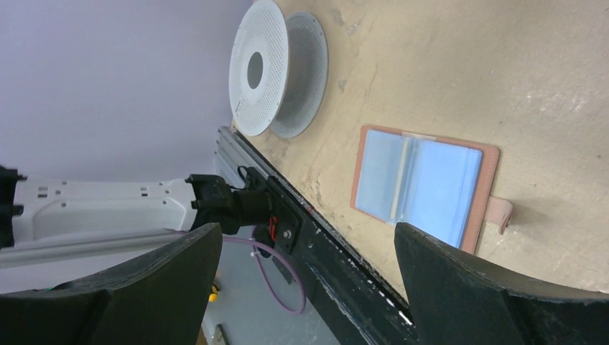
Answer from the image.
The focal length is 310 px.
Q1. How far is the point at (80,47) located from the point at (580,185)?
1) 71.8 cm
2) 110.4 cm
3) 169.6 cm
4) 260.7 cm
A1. 1) 71.8 cm

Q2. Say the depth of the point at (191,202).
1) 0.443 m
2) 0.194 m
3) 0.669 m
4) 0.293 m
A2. 1) 0.443 m

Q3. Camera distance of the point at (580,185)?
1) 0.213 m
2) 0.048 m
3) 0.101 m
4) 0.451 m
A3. 1) 0.213 m

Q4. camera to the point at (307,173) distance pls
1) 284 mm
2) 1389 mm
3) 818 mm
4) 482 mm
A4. 4) 482 mm

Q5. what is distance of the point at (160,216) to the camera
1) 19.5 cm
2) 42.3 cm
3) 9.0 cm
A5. 2) 42.3 cm

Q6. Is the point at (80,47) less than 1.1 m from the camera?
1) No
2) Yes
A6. 2) Yes

